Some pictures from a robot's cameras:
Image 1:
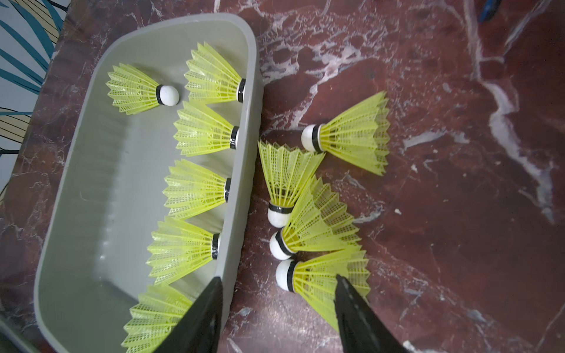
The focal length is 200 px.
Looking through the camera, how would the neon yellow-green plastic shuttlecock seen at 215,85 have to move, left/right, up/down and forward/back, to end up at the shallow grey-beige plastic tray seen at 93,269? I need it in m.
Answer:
left 0.190 meters / down 0.221 meters / forward 0.054 meters
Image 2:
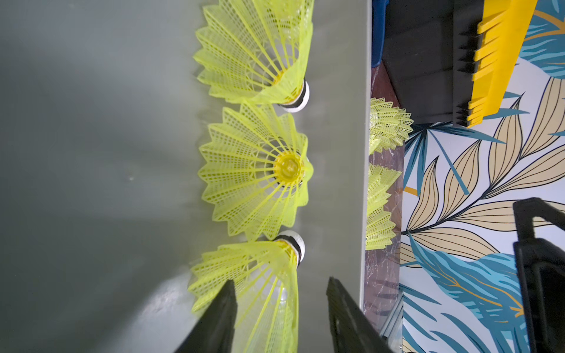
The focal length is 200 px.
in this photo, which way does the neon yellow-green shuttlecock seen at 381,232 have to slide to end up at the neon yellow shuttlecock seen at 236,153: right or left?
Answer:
left
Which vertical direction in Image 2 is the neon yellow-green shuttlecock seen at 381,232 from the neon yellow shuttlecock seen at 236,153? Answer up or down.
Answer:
down
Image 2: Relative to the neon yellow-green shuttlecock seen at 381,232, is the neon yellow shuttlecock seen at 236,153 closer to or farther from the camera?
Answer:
closer
